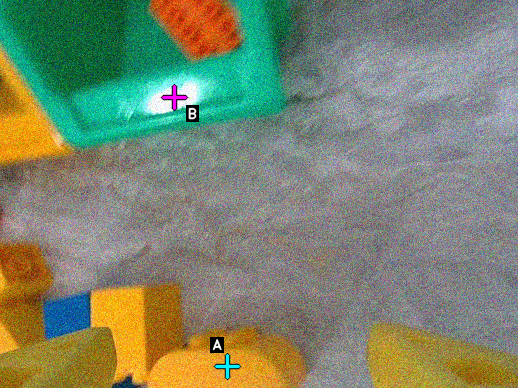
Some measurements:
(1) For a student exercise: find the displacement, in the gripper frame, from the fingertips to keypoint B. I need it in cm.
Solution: left: 2.9, up: 5.2, forward: 9.4
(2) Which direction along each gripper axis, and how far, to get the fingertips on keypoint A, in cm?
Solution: left: 0.5, down: 4.1, forward: 2.7
